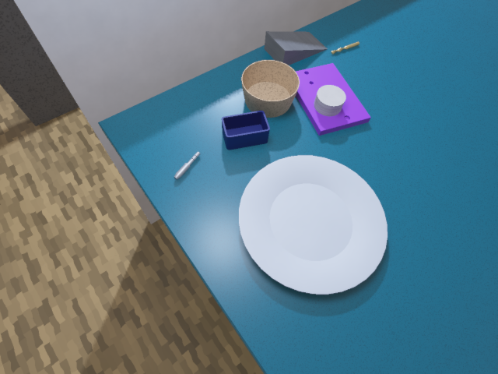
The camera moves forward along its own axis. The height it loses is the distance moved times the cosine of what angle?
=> 29°.
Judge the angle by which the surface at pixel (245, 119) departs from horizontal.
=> 90°.
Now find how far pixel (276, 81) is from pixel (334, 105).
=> 132mm.
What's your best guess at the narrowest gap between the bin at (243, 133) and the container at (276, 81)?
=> 12mm.
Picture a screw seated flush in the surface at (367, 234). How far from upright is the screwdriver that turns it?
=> 12°.
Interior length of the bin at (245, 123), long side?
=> 69mm.
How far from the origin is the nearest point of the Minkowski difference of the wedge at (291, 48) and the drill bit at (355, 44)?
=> 14mm.
